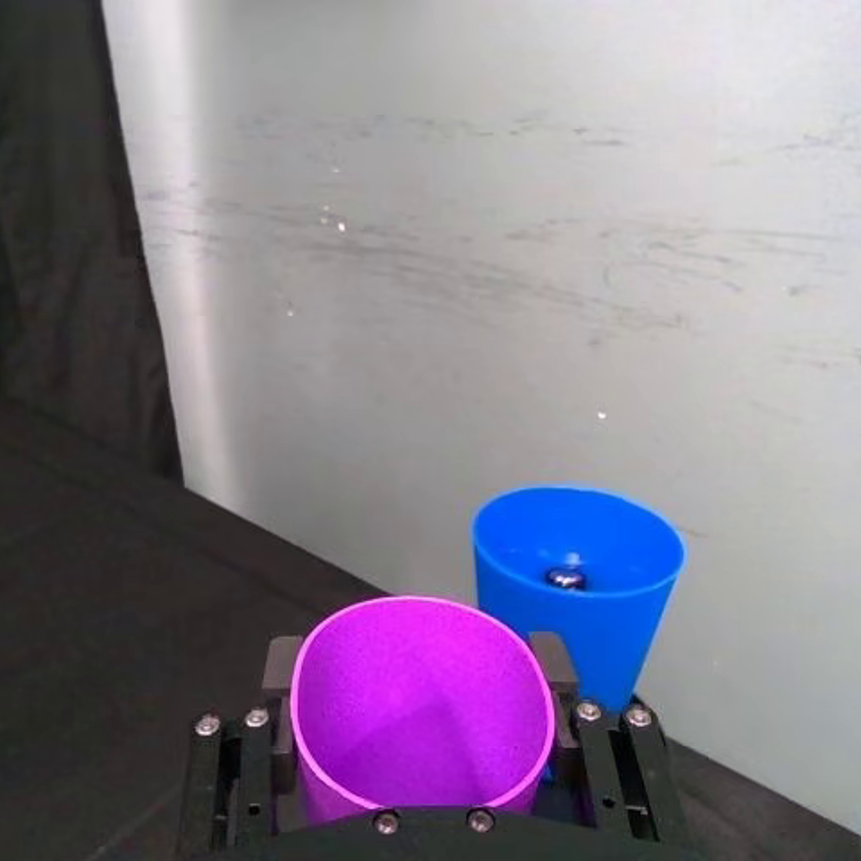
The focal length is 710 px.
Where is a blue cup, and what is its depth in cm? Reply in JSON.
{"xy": [598, 542], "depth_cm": 24.4}
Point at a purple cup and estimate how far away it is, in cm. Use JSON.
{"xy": [422, 704], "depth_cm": 17.0}
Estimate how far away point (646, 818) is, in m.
0.122
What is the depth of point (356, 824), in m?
0.104
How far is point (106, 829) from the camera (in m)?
0.316
